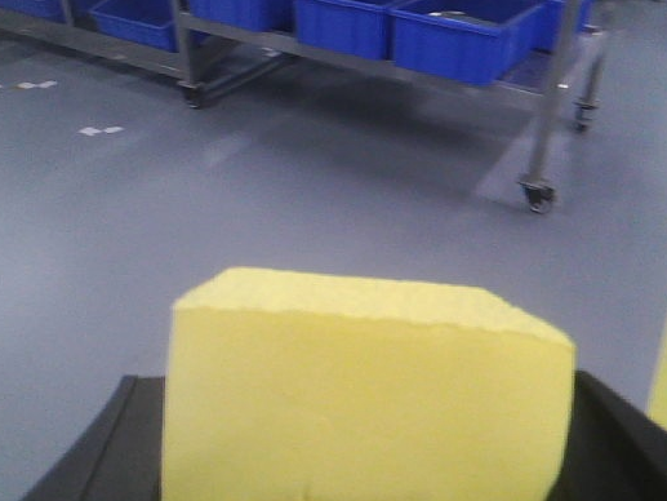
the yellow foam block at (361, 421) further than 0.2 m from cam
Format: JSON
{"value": false}
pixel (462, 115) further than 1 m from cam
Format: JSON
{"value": true}
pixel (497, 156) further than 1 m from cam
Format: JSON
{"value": true}
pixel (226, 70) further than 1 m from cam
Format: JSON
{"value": true}
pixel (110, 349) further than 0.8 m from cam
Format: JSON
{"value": true}
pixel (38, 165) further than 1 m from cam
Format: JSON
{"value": true}
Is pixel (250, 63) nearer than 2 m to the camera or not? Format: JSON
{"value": false}
